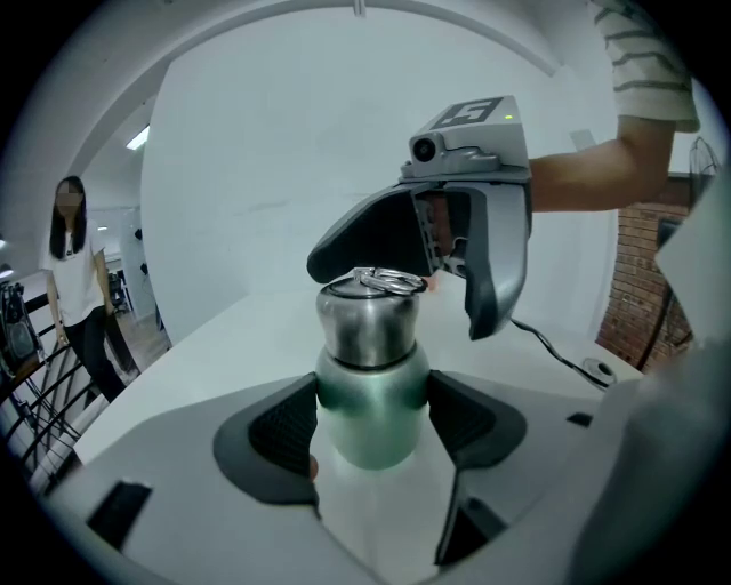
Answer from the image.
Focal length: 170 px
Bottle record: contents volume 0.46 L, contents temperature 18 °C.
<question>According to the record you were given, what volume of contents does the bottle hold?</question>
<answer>The record says the bottle's contents have a volume of 0.46 L.</answer>
<question>How far is the spot at (x=420, y=367) from where the picture was taken? (Unit: cm)</question>
<answer>9.5 centimeters</answer>
<question>Tell me: the spot at (x=218, y=290) or the pale green bottle @ (x=371, y=403), which is nearer the camera?</question>
<answer>the pale green bottle @ (x=371, y=403)</answer>
<question>What distance is the spot at (x=459, y=141) from the camera at? (Unit: cm)</question>
<answer>8.7 centimeters</answer>
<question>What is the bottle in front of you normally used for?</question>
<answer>It is normally used for carrying and storing drinks.</answer>
<question>Of the two, the steel lid @ (x=368, y=317) and the spot at (x=459, y=314), which is closest to the camera?</question>
<answer>the steel lid @ (x=368, y=317)</answer>
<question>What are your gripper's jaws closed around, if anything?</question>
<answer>My jaws are on either side of a pale green bottle with a metallic lid.</answer>
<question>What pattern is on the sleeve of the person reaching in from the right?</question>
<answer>The sleeve has dark horizontal stripes on a light background.</answer>
